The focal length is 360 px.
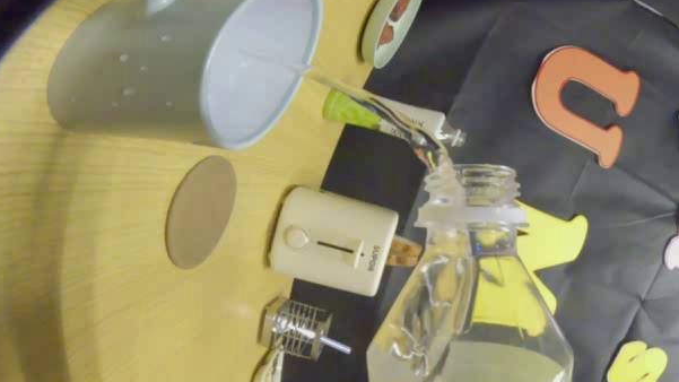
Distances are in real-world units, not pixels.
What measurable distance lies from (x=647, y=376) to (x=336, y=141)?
49.12 inches

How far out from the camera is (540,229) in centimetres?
76.6

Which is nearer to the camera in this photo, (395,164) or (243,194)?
(243,194)

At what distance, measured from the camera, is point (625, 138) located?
0.730m

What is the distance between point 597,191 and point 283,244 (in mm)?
754

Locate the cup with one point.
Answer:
[188, 58]

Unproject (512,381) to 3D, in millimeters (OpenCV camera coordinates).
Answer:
(40, 52, 69)

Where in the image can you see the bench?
(79, 375)

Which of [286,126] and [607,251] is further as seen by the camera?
[607,251]

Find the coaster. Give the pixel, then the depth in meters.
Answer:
(201, 209), 0.350 meters

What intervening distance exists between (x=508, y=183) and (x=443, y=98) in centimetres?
71.8

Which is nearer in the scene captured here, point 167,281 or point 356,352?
point 167,281

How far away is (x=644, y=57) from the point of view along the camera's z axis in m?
0.692

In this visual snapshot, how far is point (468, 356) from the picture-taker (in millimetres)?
76

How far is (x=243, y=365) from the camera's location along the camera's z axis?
22.37 inches

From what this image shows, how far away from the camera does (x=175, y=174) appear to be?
278mm

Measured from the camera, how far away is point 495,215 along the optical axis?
88mm

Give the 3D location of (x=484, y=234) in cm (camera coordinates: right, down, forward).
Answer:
(3.8, 1.3, 9.0)

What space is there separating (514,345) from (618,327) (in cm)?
105.2

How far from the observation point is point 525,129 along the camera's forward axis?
0.748 metres
